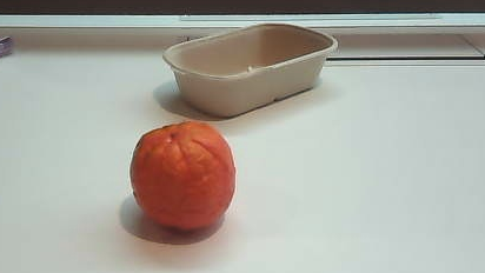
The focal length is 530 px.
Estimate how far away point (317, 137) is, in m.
0.490
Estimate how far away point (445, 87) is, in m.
0.583
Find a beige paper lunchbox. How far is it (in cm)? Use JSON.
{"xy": [286, 66], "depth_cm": 52.2}
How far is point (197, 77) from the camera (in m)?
0.498
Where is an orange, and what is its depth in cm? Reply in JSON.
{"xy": [181, 165], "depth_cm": 32.4}
